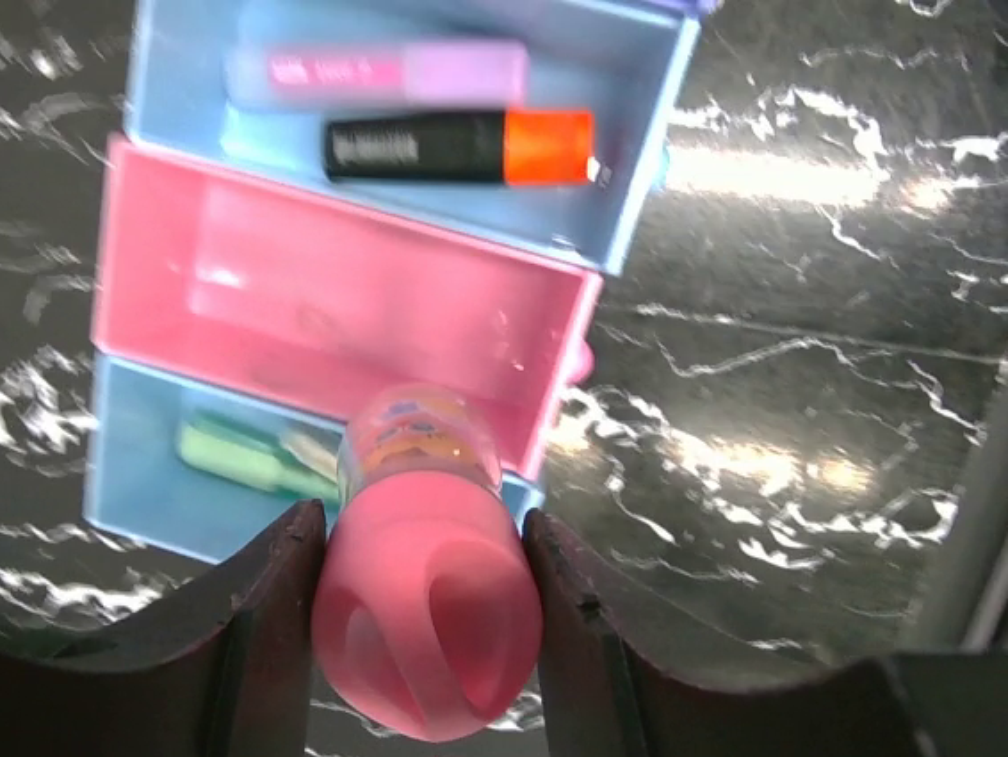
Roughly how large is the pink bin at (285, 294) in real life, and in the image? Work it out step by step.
True size ≈ 16.8 cm
Edges: (102, 243), (568, 376)
Size in the image = √((568 − 102)² + (376 − 243)²) = 485 px
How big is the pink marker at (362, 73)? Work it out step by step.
True size ≈ 11.6 cm
Edges: (226, 75), (526, 72)
Size in the image = √((526 − 226)² + (75 − 72)²) = 300 px
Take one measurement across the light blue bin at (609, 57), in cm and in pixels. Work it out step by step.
True size ≈ 16.9 cm
Edges: (130, 137), (663, 137)
Size in the image = 663 − 130 = 533 px
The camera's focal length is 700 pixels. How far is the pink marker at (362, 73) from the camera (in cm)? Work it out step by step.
Depth = focal length × true size ÷ size in the image = 700 × 11.6 ÷ 300 = 27.1 cm
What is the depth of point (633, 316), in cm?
29.8
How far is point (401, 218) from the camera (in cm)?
22.8
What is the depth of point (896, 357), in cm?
29.0
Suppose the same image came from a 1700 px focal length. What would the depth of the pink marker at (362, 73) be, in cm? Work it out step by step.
Depth = focal length × true size ÷ size in the image = 1700 × 11.6 ÷ 300 = 65.7 cm
